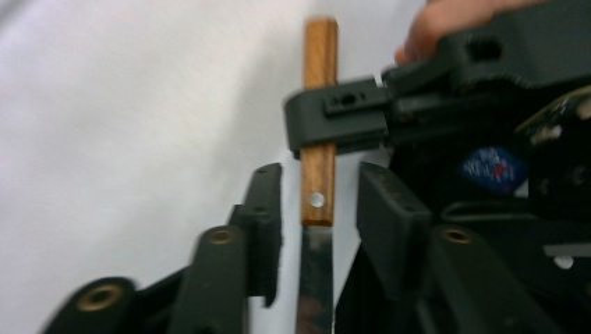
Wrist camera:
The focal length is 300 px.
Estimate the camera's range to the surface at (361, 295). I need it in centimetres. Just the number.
17.0
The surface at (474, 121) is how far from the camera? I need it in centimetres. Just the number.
12.7
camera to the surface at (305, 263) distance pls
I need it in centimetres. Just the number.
11.8
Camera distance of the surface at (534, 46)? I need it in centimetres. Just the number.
9.2
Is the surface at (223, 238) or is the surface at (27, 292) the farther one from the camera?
surface at (27, 292)
